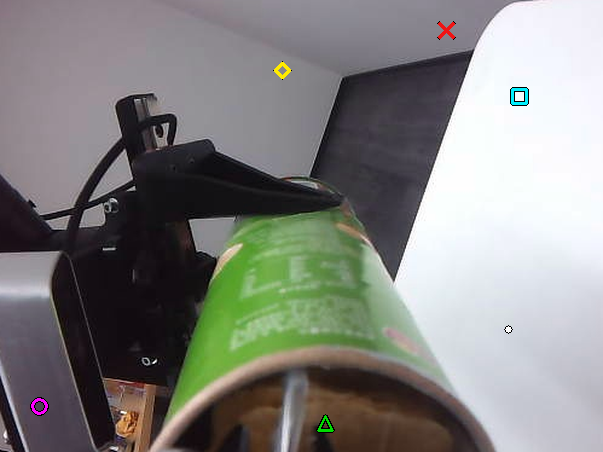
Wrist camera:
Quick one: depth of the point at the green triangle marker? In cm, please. around 8.7 cm
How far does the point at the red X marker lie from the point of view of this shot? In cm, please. around 170.1 cm
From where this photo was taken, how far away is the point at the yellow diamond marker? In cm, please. around 263.4 cm
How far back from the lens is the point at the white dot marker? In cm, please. around 41.5 cm
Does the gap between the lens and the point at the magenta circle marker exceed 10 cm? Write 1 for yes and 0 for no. 1
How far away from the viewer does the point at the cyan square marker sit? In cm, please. around 49.6 cm
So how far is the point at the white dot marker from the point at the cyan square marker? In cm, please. around 21.8 cm
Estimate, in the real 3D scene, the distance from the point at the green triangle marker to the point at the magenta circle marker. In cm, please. around 14.0 cm
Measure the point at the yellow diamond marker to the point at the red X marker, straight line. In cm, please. around 109.0 cm
